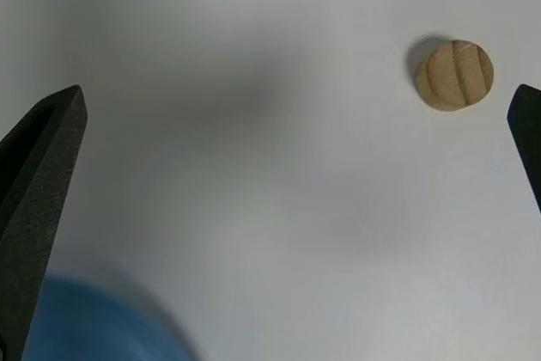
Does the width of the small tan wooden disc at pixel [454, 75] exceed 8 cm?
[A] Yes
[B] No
B
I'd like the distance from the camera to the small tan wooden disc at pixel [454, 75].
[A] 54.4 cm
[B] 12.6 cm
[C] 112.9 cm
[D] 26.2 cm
D
